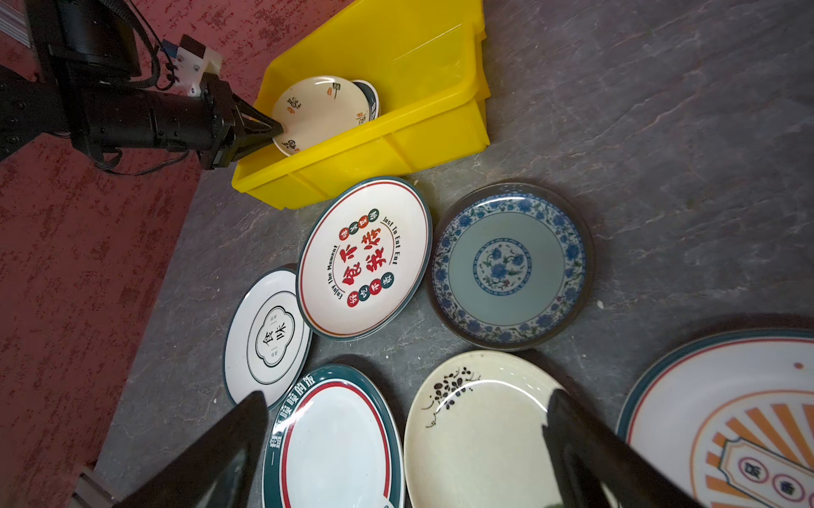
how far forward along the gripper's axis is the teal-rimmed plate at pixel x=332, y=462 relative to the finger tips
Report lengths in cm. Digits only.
10.8
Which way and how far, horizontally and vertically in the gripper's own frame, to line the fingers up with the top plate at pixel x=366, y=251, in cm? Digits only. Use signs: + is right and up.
(-4.2, -8.0)
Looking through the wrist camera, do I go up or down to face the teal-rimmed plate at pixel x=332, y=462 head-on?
down
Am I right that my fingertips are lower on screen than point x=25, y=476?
no
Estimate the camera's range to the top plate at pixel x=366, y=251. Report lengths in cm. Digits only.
36.3
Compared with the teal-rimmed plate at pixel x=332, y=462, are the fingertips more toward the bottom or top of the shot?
top
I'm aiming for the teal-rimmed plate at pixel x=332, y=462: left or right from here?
left
